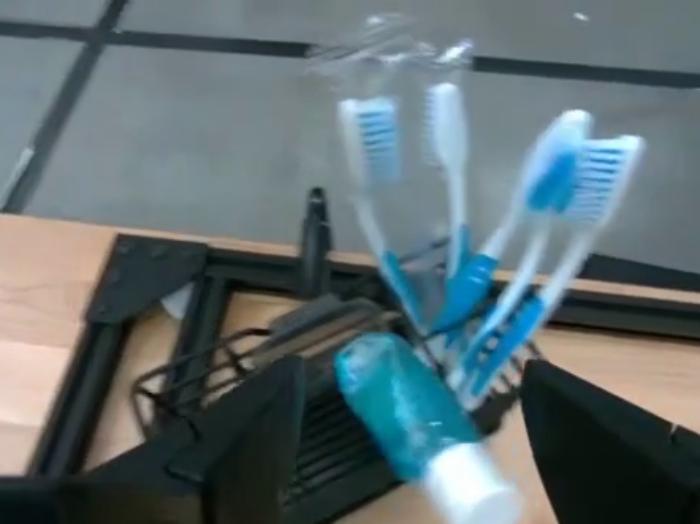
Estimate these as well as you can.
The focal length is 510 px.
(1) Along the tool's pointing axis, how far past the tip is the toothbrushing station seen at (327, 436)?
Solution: 5.0 in or so.
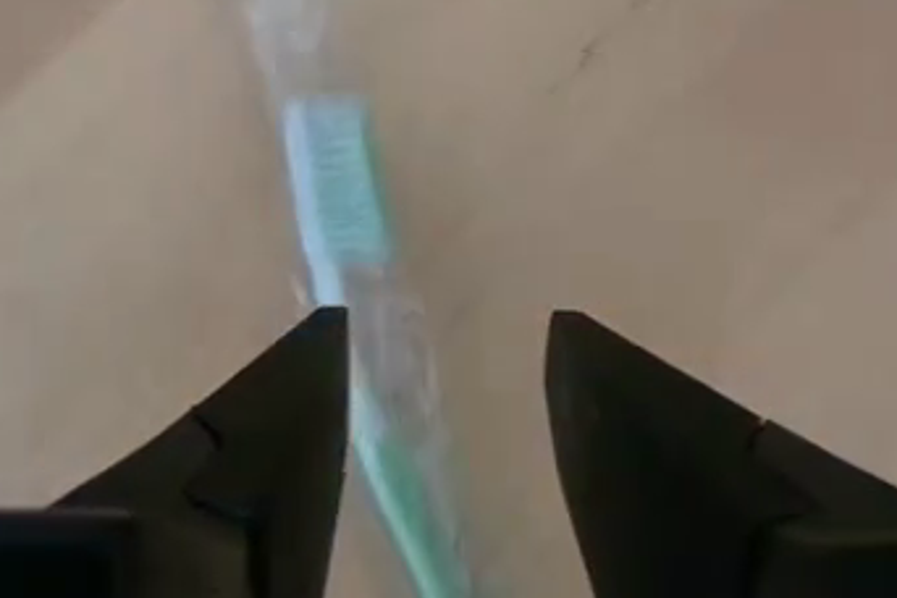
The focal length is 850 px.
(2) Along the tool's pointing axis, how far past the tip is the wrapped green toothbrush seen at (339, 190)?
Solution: 2.4 in or so.
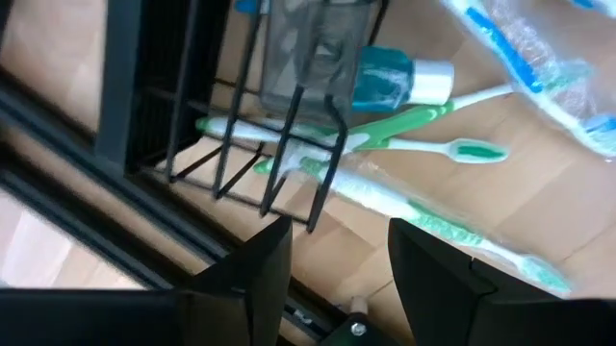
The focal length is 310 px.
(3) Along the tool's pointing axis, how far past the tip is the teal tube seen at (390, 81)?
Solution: 2.7 in or so.
